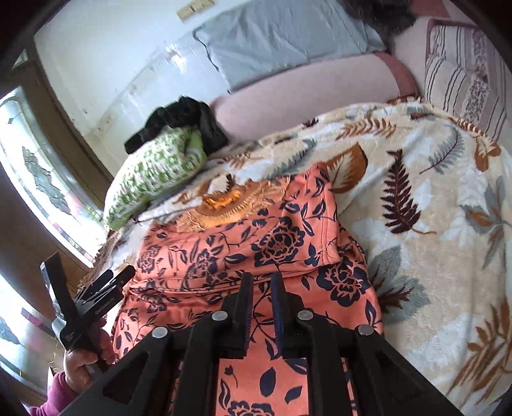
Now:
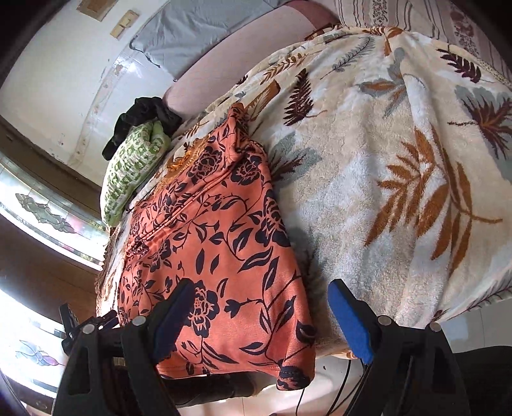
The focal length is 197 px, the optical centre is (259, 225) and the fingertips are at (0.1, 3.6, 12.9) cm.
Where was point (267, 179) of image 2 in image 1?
[379, 317]
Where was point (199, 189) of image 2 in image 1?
[266, 274]
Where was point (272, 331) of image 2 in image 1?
out of view
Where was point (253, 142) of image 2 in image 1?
[355, 243]
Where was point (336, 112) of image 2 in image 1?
[442, 239]
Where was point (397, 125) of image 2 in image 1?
[491, 283]
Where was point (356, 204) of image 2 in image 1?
[449, 365]
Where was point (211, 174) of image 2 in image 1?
[287, 261]
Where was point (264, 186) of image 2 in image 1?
[376, 326]
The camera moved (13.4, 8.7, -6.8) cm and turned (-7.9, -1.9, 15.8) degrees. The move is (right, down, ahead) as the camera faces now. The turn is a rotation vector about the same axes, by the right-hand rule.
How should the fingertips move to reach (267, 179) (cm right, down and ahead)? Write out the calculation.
Same point in image 1: (379, 317)
Lens distortion: too large to triangulate
Estimated depth ≈ 22.7 cm
Right of the camera = (x - centre x) * depth / focal length = (267 - 259) * 22.7 / 197 = 0.9 cm
Down from the camera = (y - centre y) * depth / focal length = (179 - 225) * 22.7 / 197 = -5.3 cm
From the fingertips = (right, down, depth) - fingertips = (0.9, -5.3, 22.7) - (0.1, 3.6, 12.9) = (0.8, -8.9, 9.8) cm
Would closing now pinch that exact spot? no
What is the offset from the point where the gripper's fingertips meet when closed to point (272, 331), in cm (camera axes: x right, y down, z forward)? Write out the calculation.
Same point in image 1: out of view, so can't triangulate
Estimated depth ≈ 15.6 cm
Right of the camera ≈ 1.1 cm
Down from the camera ≈ 9.4 cm
From the fingertips = (right, down, depth) - fingertips = (1.1, 9.4, 15.6) - (0.1, 3.6, 12.9) = (1.0, 5.8, 2.7) cm
Would closing now pinch that exact spot? no
